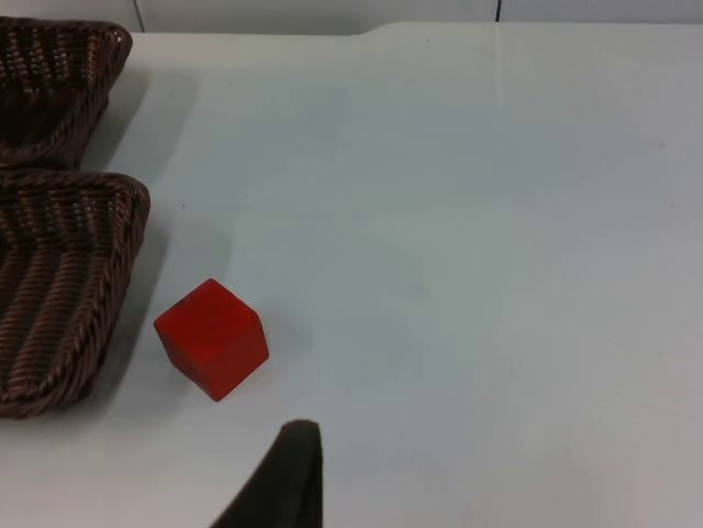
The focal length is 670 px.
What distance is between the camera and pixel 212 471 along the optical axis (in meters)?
0.409

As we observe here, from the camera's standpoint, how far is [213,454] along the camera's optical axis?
0.415 metres

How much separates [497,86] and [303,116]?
18.8cm

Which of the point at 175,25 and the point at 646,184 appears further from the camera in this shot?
the point at 175,25

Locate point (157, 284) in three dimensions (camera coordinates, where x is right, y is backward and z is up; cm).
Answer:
(-14.5, -50.5, -0.1)

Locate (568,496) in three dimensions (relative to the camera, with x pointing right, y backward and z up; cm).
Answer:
(12.6, -38.9, -12.3)

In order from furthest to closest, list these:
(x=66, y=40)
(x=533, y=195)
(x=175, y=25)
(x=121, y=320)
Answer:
(x=175, y=25) > (x=66, y=40) > (x=533, y=195) > (x=121, y=320)

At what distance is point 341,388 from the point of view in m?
0.440

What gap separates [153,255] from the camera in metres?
0.524

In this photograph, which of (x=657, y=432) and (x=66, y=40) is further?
(x=66, y=40)

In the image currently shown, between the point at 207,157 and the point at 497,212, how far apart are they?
25.8cm

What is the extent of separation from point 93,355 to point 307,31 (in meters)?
0.493

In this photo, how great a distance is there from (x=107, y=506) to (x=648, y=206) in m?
0.447

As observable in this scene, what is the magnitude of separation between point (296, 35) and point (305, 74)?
0.243ft

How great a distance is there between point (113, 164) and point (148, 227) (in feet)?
0.301

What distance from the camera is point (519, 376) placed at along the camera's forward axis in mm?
440

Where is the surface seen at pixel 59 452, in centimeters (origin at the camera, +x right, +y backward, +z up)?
(-18.1, -42.2, -10.6)

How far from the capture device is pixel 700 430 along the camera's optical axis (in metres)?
0.411

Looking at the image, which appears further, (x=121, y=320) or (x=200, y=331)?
(x=121, y=320)

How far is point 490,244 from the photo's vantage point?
0.516 m

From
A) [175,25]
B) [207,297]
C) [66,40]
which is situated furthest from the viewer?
[175,25]

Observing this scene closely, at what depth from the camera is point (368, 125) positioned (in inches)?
24.32

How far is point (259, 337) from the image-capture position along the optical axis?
433mm
